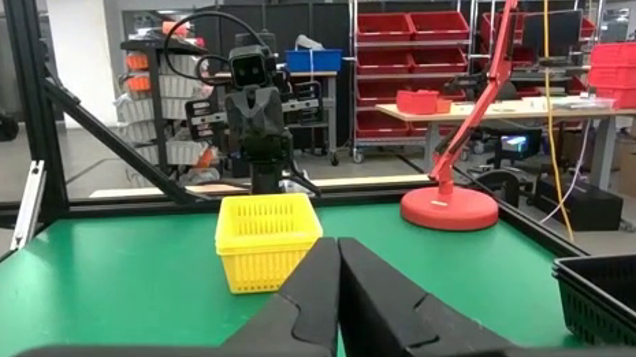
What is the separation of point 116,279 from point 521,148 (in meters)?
3.567

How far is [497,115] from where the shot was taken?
2398 millimetres

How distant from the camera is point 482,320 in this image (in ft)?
1.411

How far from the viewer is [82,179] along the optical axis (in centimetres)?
360.5

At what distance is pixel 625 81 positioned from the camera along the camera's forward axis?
246.6 cm

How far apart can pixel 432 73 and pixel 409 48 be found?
12.48 inches

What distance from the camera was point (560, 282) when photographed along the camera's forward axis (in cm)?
40.0

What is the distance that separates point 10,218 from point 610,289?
82.2 cm

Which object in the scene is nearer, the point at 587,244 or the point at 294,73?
the point at 587,244

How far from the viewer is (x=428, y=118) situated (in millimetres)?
2377

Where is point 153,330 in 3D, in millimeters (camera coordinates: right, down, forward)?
(-156, 144, 410)

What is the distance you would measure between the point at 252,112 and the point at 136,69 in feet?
7.155

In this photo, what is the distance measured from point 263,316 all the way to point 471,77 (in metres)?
3.258

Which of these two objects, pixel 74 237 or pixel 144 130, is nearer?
pixel 74 237

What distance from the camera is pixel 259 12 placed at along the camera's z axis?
423.1 cm

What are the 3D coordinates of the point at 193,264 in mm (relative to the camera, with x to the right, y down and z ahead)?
(-156, 108, 545)

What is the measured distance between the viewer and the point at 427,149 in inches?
116.75

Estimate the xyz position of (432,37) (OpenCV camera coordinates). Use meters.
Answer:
(1.046, -1.293, 4.131)

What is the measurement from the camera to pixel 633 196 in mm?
3319

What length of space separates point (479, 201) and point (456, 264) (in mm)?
176

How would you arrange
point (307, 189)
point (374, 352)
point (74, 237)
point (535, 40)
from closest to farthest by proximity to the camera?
point (374, 352) < point (74, 237) < point (307, 189) < point (535, 40)

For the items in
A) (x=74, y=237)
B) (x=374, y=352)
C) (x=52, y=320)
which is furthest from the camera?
(x=74, y=237)

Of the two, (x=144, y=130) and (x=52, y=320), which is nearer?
(x=52, y=320)
